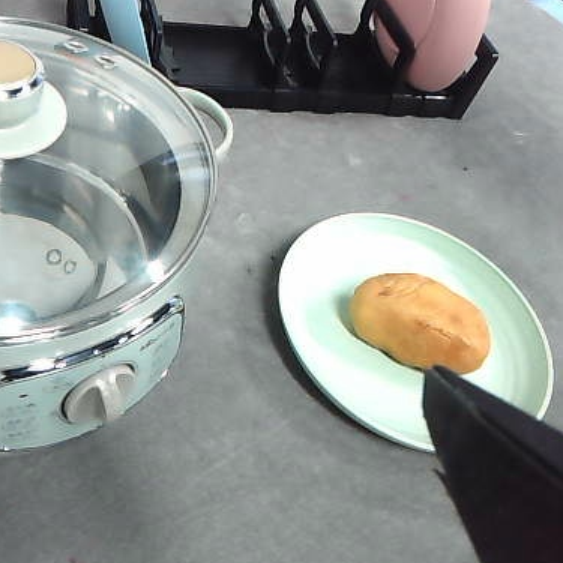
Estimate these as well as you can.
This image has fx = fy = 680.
The true width of the potato is 61 millimeters.
